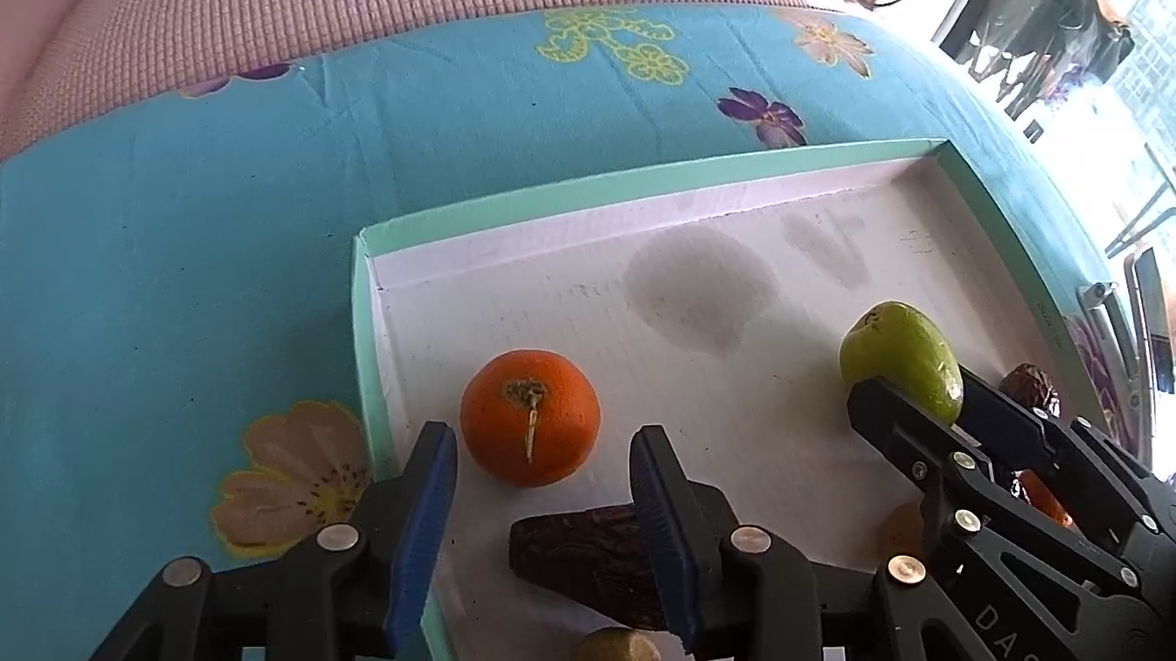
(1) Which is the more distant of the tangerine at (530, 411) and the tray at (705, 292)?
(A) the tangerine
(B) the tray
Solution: B
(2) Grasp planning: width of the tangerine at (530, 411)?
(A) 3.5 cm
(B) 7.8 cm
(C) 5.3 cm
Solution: A
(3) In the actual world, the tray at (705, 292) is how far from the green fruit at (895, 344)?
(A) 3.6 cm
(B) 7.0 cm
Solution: B
